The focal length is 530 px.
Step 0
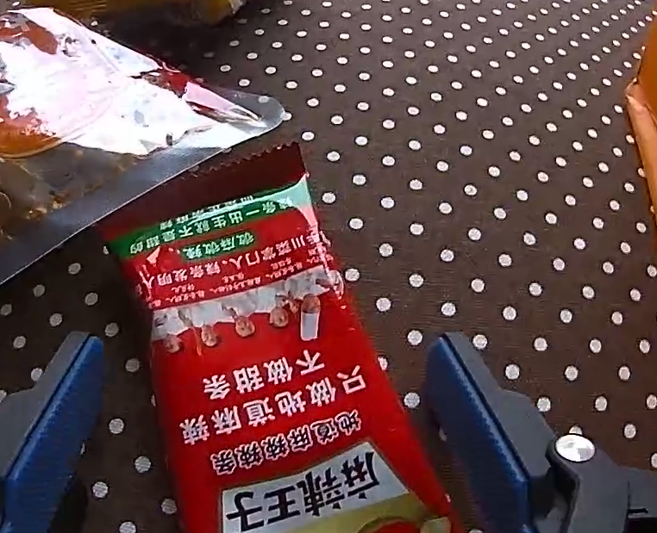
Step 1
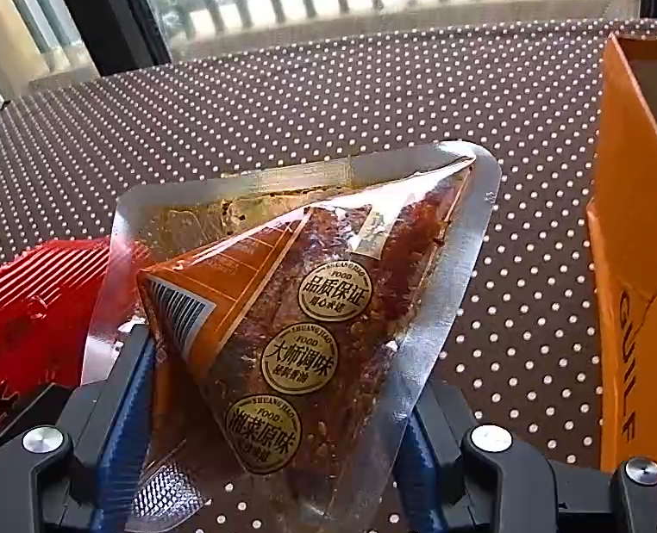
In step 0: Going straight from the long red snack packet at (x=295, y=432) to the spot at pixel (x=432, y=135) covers 105mm.
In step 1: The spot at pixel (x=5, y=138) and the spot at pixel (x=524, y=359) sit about 558mm from each other.
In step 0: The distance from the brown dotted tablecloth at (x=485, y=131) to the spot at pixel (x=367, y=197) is 51mm.
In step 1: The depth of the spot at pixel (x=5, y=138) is 508mm.
